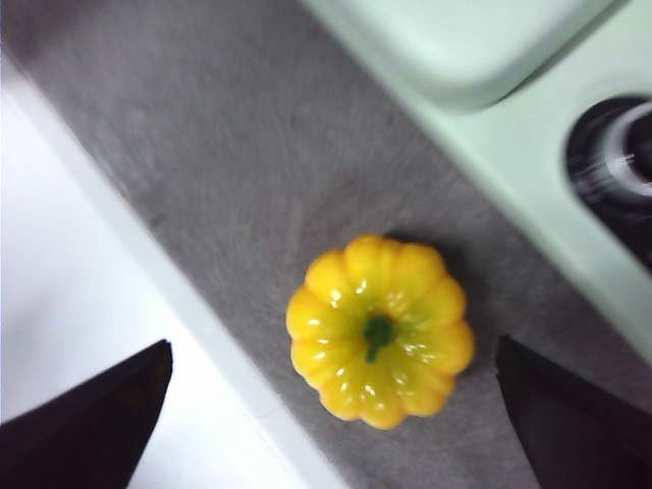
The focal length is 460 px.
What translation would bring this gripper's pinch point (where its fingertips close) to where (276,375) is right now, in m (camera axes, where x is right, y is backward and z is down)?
(-0.031, -0.120, 0.040)

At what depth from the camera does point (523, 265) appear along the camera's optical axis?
0.225 meters

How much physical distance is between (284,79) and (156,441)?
0.689 feet

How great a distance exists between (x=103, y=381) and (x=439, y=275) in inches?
5.16

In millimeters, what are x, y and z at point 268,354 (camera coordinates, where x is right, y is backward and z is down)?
(-35, -245, 59)

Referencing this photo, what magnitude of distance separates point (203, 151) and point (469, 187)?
146 millimetres

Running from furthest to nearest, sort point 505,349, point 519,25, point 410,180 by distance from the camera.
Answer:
point 410,180, point 519,25, point 505,349

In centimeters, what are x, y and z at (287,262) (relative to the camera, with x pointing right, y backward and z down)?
(-2.5, -24.6, 1.0)

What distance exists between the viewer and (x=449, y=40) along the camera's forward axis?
153 millimetres

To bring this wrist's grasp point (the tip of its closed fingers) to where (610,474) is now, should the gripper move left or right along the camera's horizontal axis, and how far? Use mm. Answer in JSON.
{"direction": "right", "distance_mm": 47}

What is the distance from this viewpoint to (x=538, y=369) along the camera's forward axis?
101mm

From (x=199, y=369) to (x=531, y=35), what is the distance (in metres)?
0.218

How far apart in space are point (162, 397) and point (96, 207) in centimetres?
18.7

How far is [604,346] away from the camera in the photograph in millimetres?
216

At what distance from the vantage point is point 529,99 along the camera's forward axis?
17.5cm

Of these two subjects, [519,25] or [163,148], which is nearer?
[519,25]

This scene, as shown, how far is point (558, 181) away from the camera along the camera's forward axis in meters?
0.171

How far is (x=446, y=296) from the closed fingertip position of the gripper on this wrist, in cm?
7.8

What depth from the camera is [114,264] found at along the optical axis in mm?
263

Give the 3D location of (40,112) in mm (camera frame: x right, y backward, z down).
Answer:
(-178, -278, -79)

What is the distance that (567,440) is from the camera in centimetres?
9.1

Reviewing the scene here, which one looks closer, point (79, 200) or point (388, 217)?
point (388, 217)

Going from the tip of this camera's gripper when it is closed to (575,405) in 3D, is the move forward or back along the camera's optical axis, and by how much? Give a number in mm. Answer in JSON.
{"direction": "back", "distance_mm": 36}

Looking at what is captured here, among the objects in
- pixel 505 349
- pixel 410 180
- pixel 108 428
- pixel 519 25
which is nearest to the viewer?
pixel 108 428

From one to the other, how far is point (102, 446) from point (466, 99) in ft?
0.498

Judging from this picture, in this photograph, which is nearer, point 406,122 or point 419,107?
point 419,107

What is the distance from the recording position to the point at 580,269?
0.172m
